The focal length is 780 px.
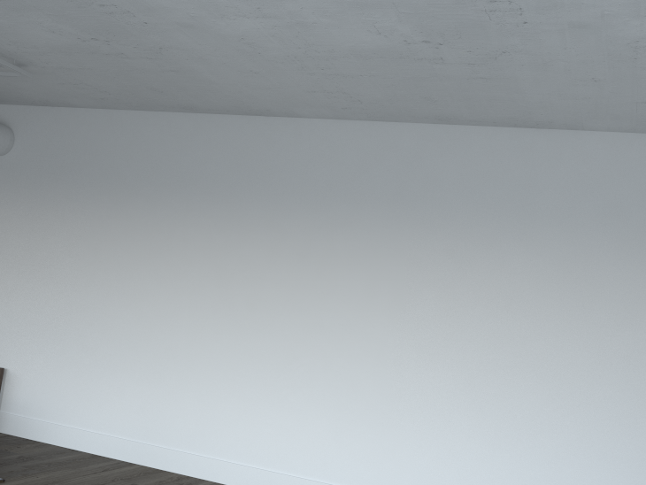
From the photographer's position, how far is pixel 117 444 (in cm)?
710

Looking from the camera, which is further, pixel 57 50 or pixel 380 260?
pixel 380 260

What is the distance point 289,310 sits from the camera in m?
6.68

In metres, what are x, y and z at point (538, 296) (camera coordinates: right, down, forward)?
(1.65, 0.41, 5.97)

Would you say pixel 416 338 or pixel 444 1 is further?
pixel 416 338

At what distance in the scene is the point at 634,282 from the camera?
5.74m

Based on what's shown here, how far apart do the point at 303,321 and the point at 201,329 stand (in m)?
0.98

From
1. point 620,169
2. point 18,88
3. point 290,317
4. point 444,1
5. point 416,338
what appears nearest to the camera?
point 444,1

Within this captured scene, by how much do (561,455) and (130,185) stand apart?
177 inches

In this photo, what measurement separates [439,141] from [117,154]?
10.2ft

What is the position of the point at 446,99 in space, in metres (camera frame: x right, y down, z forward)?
(0.90, -1.04, 5.73)

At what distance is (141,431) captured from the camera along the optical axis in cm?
704

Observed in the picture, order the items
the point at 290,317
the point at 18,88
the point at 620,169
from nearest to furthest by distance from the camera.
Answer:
the point at 620,169 < the point at 290,317 < the point at 18,88

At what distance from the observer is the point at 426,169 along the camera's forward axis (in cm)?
642

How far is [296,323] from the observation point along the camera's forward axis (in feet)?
21.8

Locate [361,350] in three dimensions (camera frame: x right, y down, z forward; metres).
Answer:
(0.32, 0.88, 6.41)

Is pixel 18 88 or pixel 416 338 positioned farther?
pixel 18 88

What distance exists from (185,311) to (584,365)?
11.3 ft

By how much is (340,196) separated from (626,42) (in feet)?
9.65

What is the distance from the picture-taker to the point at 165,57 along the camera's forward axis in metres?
5.69

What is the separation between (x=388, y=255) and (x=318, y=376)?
1170 mm

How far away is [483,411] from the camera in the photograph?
19.7 feet

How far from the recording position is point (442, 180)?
20.9 feet
